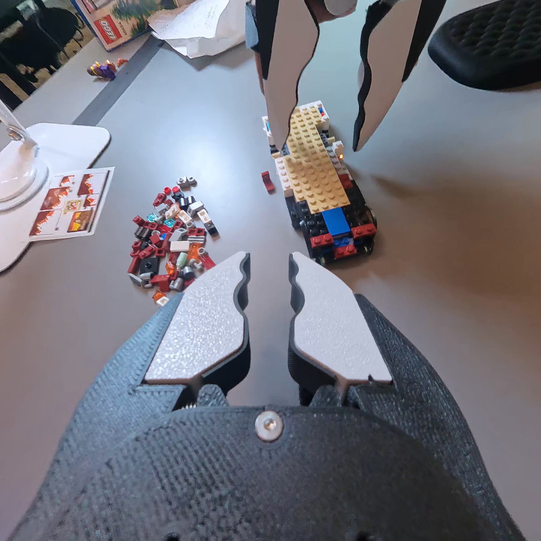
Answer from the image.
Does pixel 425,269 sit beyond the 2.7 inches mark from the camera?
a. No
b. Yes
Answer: b.
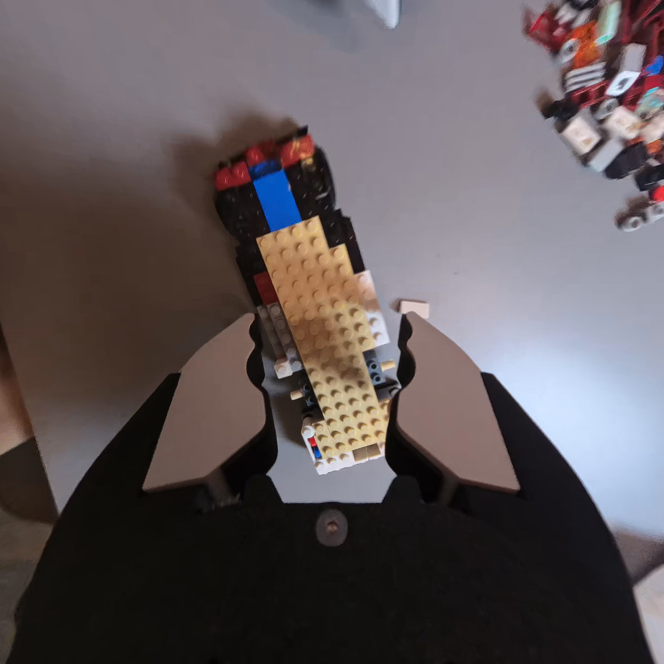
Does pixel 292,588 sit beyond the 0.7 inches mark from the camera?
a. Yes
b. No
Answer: a.
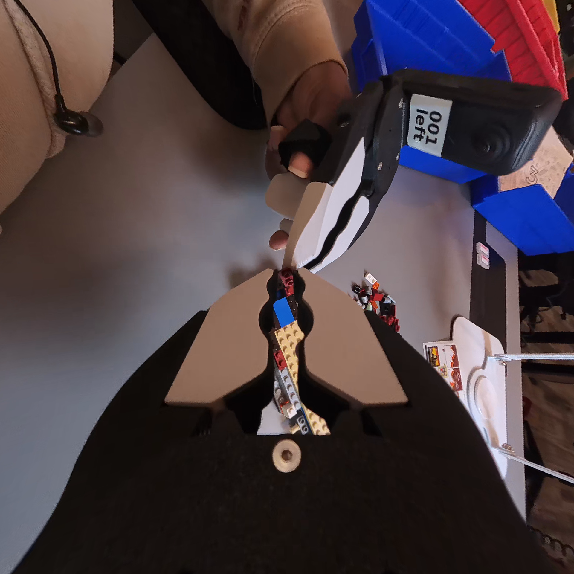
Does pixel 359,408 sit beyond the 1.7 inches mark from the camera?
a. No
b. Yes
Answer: b.
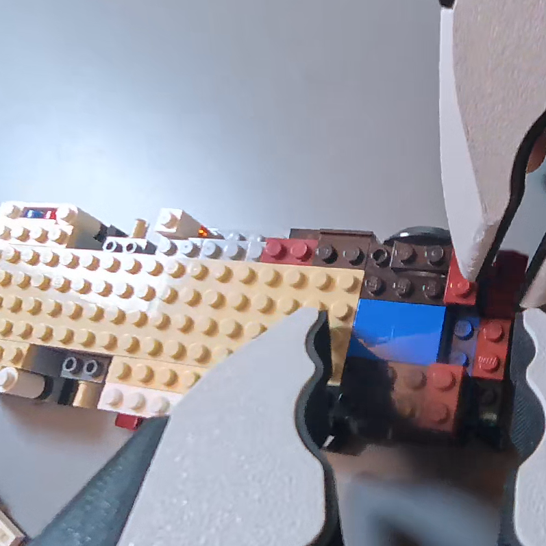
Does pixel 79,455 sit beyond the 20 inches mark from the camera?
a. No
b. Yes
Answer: a.
